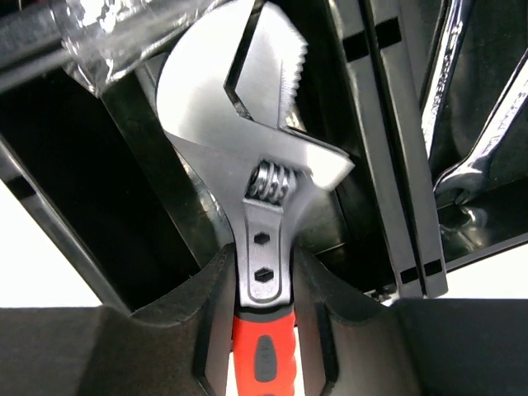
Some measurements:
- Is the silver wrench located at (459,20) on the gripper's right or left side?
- Right.
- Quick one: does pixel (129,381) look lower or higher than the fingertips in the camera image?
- Lower.
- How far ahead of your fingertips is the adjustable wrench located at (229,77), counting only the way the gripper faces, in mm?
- 9 millimeters.
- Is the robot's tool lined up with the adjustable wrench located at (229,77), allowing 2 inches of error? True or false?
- False.
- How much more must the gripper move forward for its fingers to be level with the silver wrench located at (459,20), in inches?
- 3.5 inches.
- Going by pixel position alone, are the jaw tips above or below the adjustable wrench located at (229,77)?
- Below.
